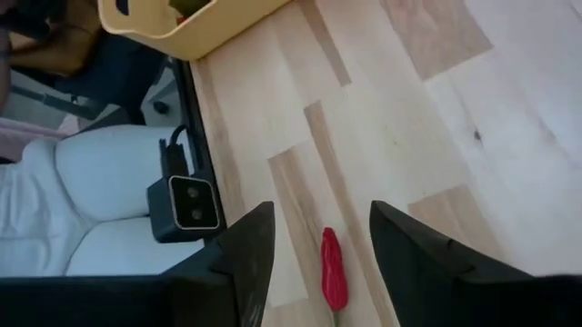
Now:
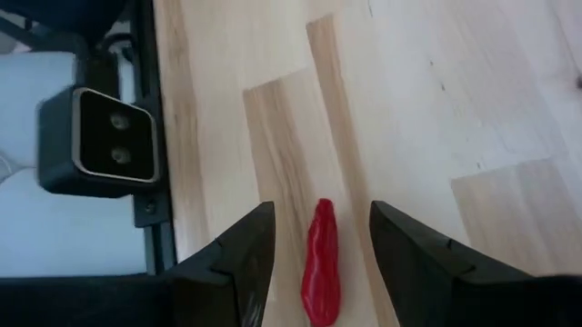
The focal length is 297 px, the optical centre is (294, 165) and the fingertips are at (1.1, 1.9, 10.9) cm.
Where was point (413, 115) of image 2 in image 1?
[379, 164]
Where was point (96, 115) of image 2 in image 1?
[180, 191]
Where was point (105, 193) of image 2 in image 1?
[189, 239]
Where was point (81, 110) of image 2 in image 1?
[173, 190]
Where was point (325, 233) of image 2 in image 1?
[332, 249]
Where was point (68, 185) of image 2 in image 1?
[172, 237]
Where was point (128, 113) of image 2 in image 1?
[197, 185]
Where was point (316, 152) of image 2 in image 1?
[321, 196]
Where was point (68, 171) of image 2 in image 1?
[172, 229]
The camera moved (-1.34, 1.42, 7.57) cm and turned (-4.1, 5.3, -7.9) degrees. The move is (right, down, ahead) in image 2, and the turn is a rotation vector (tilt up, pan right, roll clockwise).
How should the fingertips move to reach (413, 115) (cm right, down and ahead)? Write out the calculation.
Match in image 1: (379, 164)
Lens distortion: small
Corrected for the turn = (379, 164) rotated by (4.1, -5.3, 7.9) degrees = (351, 153)
Disparity in x = 351 - 413 = -62 px
Pixels from centre = 351 - 294 = 57 px
Depth = (focal length * move right - pixels from centre * move ahead) / disparity = (297 * (-1.34) - 57 * 7.57) / (-62) = (-397.98 - 431.49) / (-62) = -829.47 / (-62) = 13.4 cm
Right of the camera = (x - centre x) * depth / focal length = (413 - 294) * 13.4 / 297 = 5.4 cm
Down from the camera = (y - centre y) * depth / focal length = (115 - 165) * 13.4 / 297 = -2.3 cm
From the fingertips = (right, down, depth) - fingertips = (5.4, -2.3, 13.4) - (1.1, 1.9, 10.9) = (4.3, -4.2, 2.5) cm
Would closing now pinch that exact spot? no
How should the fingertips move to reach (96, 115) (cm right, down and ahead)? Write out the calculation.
Match in image 1: (180, 191)
Lens distortion: small
Corrected for the turn = (180, 191) rotated by (4.1, -5.3, 7.9) degrees = (146, 152)
Disparity in x = 146 - 96 = 50 px
Pixels from centre = 146 - 294 = -148 px
Depth = (focal length * move right - pixels from centre * move ahead) / disparity = (297 * (-1.34) - (-148) * 7.57) / 50 = (-397.98 - (-1120.36)) / 50 = 722.38 / 50 = 14.4 cm
Right of the camera = (x - centre x) * depth / focal length = (96 - 294) * 14.4 / 297 = -9.6 cm
Down from the camera = (y - centre y) * depth / focal length = (115 - 165) * 14.4 / 297 = -2.4 cm
From the fingertips = (right, down, depth) - fingertips = (-9.6, -2.4, 14.4) - (1.1, 1.9, 10.9) = (-10.7, -4.3, 3.5) cm
Would closing now pinch that exact spot? no
